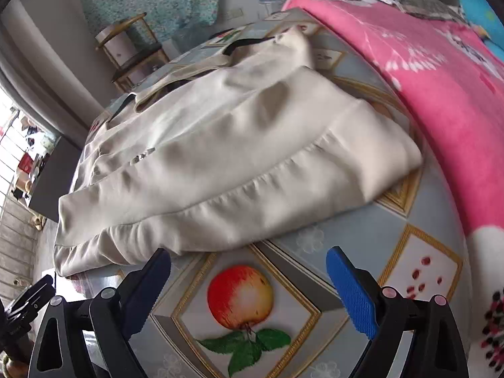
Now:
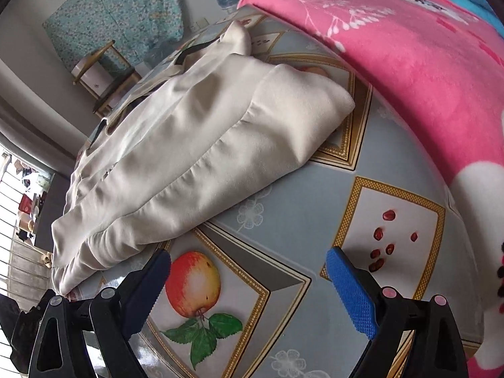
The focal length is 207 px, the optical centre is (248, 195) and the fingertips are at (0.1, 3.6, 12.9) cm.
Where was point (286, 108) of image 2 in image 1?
[365, 147]
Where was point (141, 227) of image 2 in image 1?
[188, 232]
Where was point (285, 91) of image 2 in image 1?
[367, 132]
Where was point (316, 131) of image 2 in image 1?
[387, 177]
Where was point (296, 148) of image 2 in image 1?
[365, 187]
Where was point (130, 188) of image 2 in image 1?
[170, 183]
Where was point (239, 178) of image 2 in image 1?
[311, 205]
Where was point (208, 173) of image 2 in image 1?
[275, 191]
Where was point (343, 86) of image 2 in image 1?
[412, 138]
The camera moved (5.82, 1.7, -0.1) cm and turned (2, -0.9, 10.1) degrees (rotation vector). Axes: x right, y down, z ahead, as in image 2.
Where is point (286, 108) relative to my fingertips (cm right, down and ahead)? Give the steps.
In image 1: (365, 147)
Lens distortion: too large to triangulate
Depth by eye ≈ 14.5 cm
Right of the camera ≈ 2.9 cm
Down from the camera ≈ -6.6 cm
Offset = (right, down, depth) - fingertips = (2.9, -6.6, 14.5) - (0.1, 3.6, 12.9) = (2.8, -10.2, 1.6) cm
Would the fingertips close on that exact spot? no
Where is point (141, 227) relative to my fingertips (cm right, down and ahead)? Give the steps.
In image 1: (188, 232)
Lens distortion: too large to triangulate
Depth by eye ≈ 17.7 cm
Right of the camera ≈ -10.3 cm
Down from the camera ≈ 3.1 cm
Offset = (right, down, depth) - fingertips = (-10.3, 3.1, 17.7) - (0.1, 3.6, 12.9) = (-10.4, -0.5, 4.8) cm
Would the fingertips close on that exact spot? no
